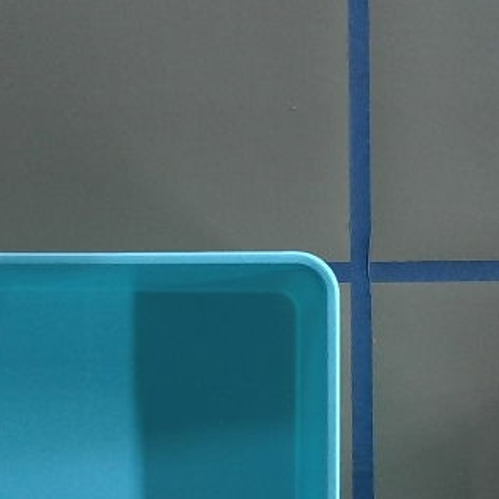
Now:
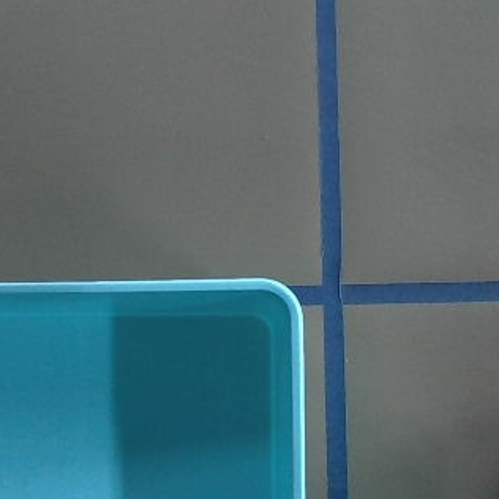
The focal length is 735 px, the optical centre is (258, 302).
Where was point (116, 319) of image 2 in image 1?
[138, 294]
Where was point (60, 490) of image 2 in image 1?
[80, 468]
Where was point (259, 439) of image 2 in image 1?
[284, 419]
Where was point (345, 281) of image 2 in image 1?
[373, 259]
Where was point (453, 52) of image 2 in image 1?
[490, 22]
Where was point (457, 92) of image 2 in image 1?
[493, 63]
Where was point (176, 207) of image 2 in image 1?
[200, 180]
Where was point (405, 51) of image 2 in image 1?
[440, 19]
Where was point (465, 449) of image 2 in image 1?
[494, 432]
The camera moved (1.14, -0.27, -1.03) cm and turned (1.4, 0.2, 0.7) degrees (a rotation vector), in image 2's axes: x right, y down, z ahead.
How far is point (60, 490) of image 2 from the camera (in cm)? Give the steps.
Same point in image 1: (80, 468)
Lens distortion: small
Corrected for the turn = (80, 468) rotated by (-1.4, -0.2, -0.7) degrees = (78, 489)
Parallax in x = 78 - 60 = 18 px
Pixels from centre = 78 - 258 = -180 px
Depth = (focal length * move right - pixels from centre * move ahead) / parallax = (735 * 1.14 - (-180) * (-1.03)) / 18 = (837.9 - 185.4) / 18 = 652.5 / 18 = 36.2 cm
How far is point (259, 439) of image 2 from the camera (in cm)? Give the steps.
Same point in image 1: (284, 419)
Lens distortion: small
Corrected for the turn = (284, 419) rotated by (-1.4, -0.2, -0.7) degrees = (283, 437)
Parallax in x = 283 - 259 = 24 px
Pixels from centre = 283 - 258 = 25 px
Depth = (focal length * move right - pixels from centre * move ahead) / parallax = (735 * 1.14 - 25 * (-1.03)) / 24 = (837.9 - (-25.75)) / 24 = 863.65 / 24 = 36.0 cm
